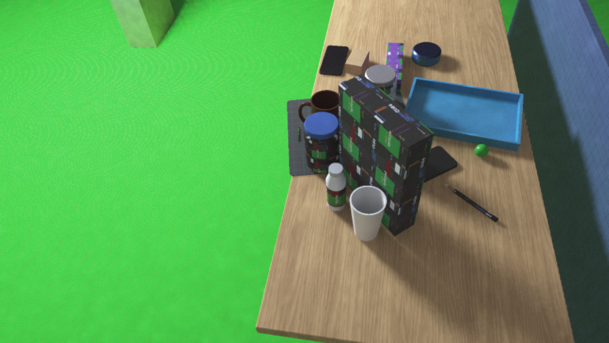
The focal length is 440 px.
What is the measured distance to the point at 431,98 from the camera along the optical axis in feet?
3.985

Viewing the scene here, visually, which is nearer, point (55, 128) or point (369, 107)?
point (369, 107)

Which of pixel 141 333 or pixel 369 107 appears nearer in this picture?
pixel 369 107

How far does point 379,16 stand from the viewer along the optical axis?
1.511m

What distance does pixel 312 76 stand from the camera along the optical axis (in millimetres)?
2428

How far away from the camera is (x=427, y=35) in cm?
142.0

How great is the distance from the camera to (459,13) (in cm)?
149.0

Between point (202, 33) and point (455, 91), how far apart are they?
2.009 m

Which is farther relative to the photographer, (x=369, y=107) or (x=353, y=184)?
(x=353, y=184)

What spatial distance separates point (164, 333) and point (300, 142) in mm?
904

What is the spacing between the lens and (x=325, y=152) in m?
1.009

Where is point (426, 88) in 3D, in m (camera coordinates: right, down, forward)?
(0.347, -0.237, 1.244)

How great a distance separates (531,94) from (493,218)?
805mm

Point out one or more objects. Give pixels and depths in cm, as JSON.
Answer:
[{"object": "phone", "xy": [334, 60], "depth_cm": 135.2}, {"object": "bottle", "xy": [336, 187], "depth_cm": 93.1}, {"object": "ball", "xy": [481, 150], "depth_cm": 104.9}, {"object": "box", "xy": [395, 60], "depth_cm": 127.5}]

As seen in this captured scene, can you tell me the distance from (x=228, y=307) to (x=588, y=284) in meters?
1.125

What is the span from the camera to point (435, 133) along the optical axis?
111.7cm

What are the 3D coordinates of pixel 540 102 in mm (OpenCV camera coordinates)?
(780, -228, 1443)

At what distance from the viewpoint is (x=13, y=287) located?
1.705 meters
